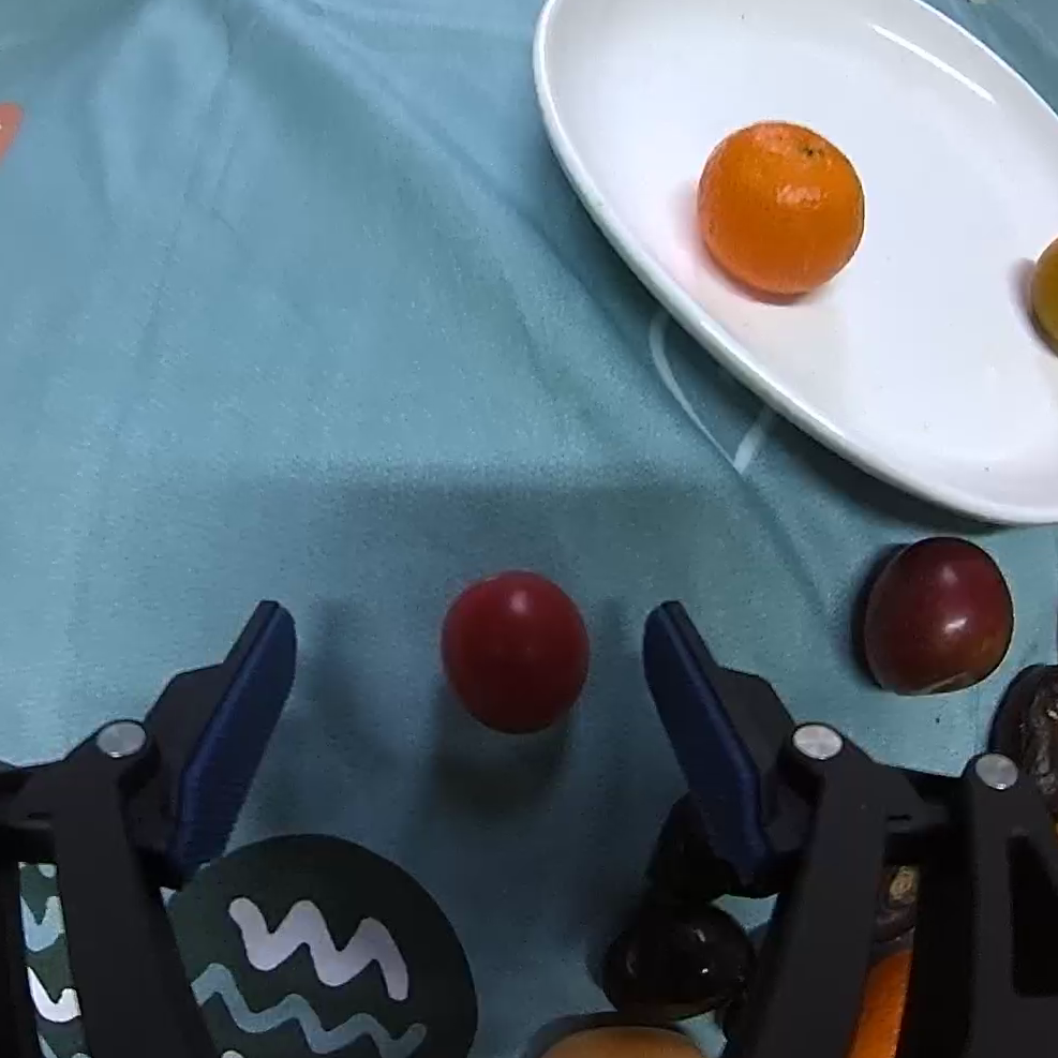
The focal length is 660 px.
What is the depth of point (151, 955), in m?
0.041
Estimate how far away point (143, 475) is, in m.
0.149
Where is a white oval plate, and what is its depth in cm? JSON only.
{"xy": [683, 29], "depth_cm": 20.3}
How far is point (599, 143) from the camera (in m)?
0.168
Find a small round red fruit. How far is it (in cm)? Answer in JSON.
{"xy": [517, 667], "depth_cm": 11.6}
